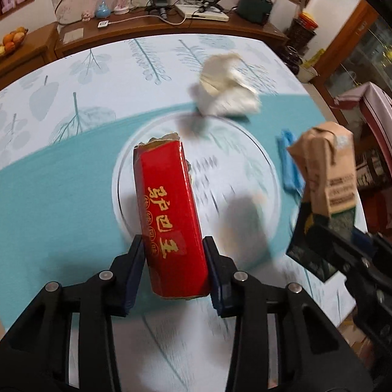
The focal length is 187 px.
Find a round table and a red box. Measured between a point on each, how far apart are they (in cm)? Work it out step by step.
Round table: pixel (43, 188), depth ≈ 19.2 cm
Red box: pixel (167, 206), depth ≈ 10.1 cm
Difference in the image plane ≈ 16.0 cm
Depth difference = 19.2 − 10.1 = 9.1 cm
Distance = √(difference in the image plane² + depth difference²) = √(16.0² + 9.1²) = 18.4 cm
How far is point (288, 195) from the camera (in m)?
0.22
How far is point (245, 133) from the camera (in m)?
0.25
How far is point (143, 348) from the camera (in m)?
0.15
